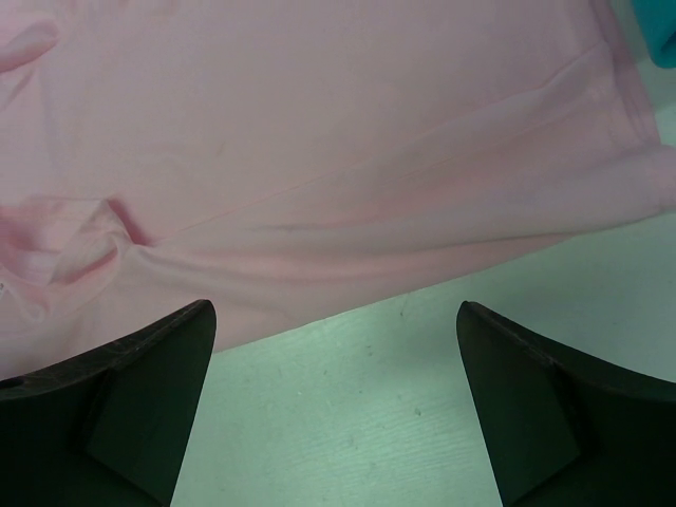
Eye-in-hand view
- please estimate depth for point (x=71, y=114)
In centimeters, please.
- The distance between the lens and point (x=71, y=114) is 38.2 cm.
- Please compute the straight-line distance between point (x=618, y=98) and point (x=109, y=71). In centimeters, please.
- Straight-line distance, point (x=618, y=98) to point (x=109, y=71): 41.0 cm.
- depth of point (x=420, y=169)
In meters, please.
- Measured from the camera, point (x=420, y=169) is 0.297 m away.
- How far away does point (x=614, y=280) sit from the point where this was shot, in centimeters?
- The estimated depth of point (x=614, y=280) from the camera is 26.1 cm.
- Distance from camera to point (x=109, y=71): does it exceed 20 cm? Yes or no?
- Yes
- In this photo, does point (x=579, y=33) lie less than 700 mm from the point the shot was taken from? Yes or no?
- Yes
